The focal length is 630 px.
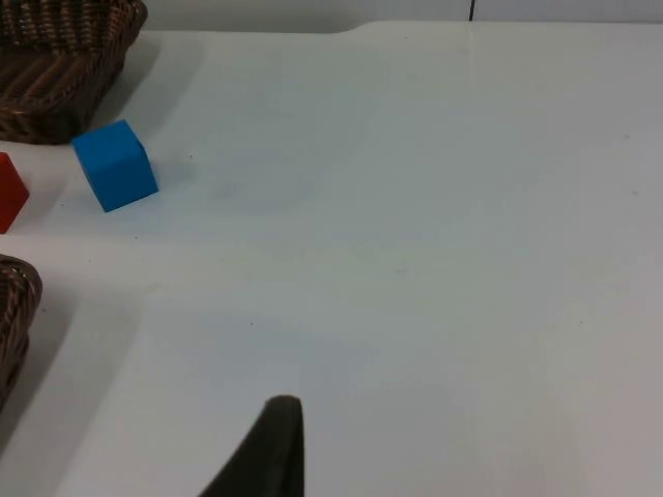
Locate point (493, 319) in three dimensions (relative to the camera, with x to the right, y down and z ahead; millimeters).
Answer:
(119, 38, 460)

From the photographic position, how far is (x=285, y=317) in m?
0.469

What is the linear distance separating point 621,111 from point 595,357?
0.956ft

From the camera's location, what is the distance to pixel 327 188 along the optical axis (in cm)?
55.7

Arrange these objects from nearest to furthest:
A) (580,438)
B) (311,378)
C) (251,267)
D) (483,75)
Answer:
(580,438)
(311,378)
(251,267)
(483,75)

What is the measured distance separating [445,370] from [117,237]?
11.41 inches

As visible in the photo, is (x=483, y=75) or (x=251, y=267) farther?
(x=483, y=75)

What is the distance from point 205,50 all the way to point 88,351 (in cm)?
39.5

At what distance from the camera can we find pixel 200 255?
1.681ft

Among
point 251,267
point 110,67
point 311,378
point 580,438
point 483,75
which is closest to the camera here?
point 580,438

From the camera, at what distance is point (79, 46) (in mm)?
684

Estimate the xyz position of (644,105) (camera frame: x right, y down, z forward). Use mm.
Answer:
(303, -156, 615)

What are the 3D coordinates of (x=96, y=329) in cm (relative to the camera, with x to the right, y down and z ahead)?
(-17.2, 4.7, 46.9)

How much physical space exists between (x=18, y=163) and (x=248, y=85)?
236 mm

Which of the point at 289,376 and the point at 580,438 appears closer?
the point at 580,438

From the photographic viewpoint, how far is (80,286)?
497 millimetres

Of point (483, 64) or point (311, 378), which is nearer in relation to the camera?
point (311, 378)

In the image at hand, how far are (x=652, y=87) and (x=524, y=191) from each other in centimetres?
20.9

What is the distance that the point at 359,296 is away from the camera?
18.85 inches

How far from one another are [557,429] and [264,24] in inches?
22.41

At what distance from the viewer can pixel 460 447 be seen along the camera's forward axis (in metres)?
0.398

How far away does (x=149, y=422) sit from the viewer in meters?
0.419

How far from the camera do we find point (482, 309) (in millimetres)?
466
